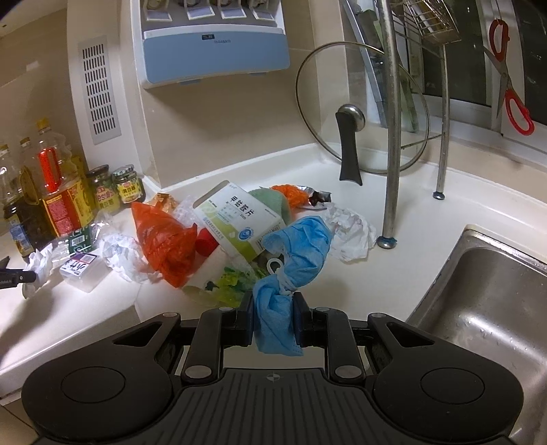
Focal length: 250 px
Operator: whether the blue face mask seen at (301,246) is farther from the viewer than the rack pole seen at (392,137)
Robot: no
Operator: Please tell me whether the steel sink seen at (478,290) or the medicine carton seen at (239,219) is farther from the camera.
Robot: steel sink
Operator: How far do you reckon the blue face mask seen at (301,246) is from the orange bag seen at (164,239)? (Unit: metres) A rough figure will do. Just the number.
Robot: 0.22
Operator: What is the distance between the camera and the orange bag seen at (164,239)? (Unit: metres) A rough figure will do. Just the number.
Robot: 0.30
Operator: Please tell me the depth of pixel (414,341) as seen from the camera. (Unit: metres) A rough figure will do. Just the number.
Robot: 0.07
